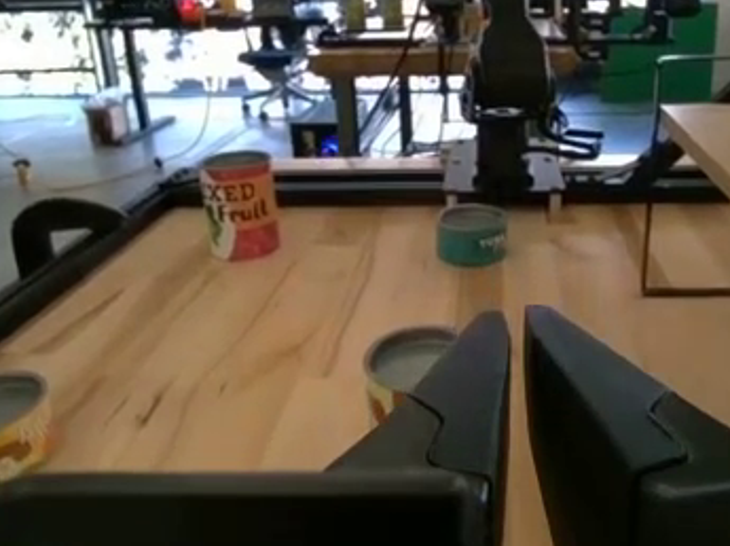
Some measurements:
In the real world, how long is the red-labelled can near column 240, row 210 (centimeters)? It's about 9.5 cm long.
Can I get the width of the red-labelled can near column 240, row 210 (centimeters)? 6.1 cm or so.
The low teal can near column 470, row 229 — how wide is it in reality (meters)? Just about 0.060 m.
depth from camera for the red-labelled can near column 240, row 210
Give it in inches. The depth is 23.9 in.
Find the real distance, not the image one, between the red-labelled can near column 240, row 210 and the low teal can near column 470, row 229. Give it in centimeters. Just about 20.5 cm.
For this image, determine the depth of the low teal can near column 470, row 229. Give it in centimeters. I'd say 58.6 cm.
